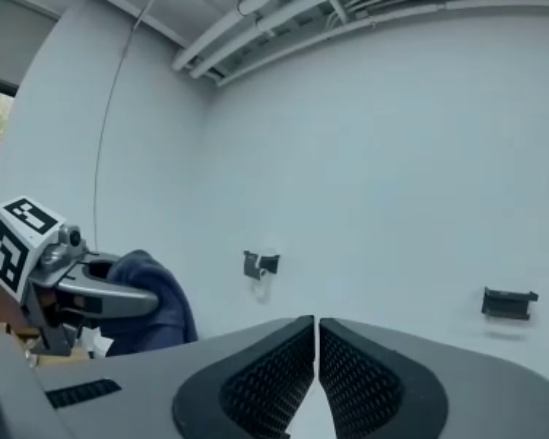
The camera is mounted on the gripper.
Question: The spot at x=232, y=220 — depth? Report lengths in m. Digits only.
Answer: 1.483

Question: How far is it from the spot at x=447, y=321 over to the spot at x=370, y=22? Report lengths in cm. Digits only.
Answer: 157.4

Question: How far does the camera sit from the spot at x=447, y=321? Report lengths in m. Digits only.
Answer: 0.615

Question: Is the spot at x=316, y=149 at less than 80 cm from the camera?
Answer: No

